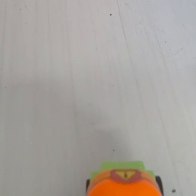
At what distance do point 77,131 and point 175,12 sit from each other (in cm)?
10.3

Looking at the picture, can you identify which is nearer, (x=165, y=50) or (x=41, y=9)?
(x=165, y=50)

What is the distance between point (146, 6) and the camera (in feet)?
0.553

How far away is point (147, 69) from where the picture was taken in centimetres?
14.6

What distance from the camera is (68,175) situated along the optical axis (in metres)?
0.124

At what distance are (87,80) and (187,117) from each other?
0.061 metres

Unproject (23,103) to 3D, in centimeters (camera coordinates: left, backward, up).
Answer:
(4.2, -14.4, -0.2)

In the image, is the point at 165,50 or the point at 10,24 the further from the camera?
the point at 10,24

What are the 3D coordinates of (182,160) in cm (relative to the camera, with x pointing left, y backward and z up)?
(-4.3, -12.1, -2.9)

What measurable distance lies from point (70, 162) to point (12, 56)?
7.6 centimetres

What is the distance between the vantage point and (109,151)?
12.7 centimetres

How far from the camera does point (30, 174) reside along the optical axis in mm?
126

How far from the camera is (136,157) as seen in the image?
12.4 cm

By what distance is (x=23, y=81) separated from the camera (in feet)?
0.494

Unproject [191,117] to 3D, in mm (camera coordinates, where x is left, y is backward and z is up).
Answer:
(-52, -130, -10)

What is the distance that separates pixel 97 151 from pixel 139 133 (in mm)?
24

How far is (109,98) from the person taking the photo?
0.140m

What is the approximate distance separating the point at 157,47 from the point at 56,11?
0.075 meters

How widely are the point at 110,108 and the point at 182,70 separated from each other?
49 mm

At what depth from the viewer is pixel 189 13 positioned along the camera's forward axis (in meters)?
0.162
